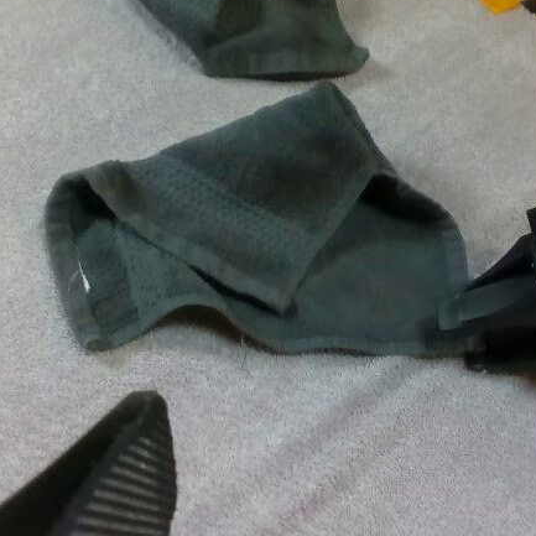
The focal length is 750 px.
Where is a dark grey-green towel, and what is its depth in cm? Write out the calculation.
Position in the image: (275, 220)
Opposite edges: (46, 214), (452, 220)
Apparent size = √((452 - 46)² + (220 - 214)²) = 406 px
True size ≈ 27.0 cm
Distance from the camera = focal length × true size / apparent size = 750 × 27.0 / 406 = 49.9 cm
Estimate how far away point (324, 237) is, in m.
0.489
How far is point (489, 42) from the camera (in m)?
0.675
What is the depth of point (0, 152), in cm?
50.5
